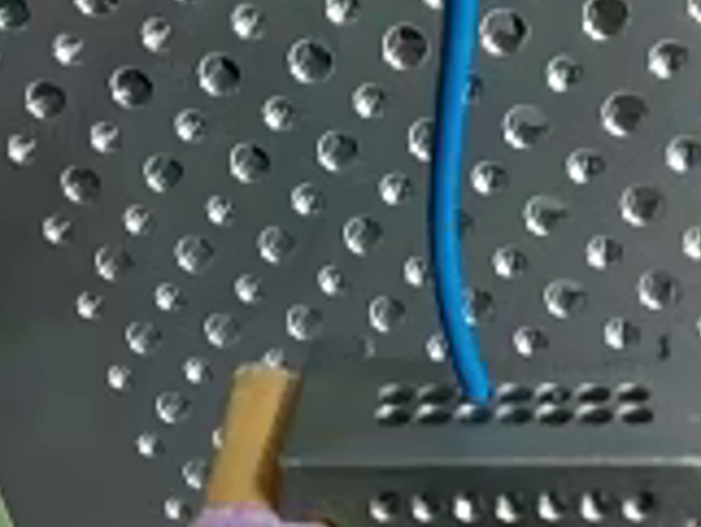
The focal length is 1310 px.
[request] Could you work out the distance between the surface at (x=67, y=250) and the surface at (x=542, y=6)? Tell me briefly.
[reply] I get 124 millimeters.
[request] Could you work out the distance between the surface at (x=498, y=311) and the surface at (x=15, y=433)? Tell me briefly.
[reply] I get 131 millimeters.
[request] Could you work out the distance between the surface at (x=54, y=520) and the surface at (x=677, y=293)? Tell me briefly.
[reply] I get 176 millimeters.
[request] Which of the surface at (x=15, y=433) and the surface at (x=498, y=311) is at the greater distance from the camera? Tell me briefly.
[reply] I'd go with the surface at (x=15, y=433).
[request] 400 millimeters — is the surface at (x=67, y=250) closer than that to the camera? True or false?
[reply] true
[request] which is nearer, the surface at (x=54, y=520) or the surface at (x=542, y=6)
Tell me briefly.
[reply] The closer one is the surface at (x=542, y=6).
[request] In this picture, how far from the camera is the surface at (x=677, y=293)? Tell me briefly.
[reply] About 266 millimeters from the camera.
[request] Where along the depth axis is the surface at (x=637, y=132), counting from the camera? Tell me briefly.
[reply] It's roughly 249 millimeters from the lens.
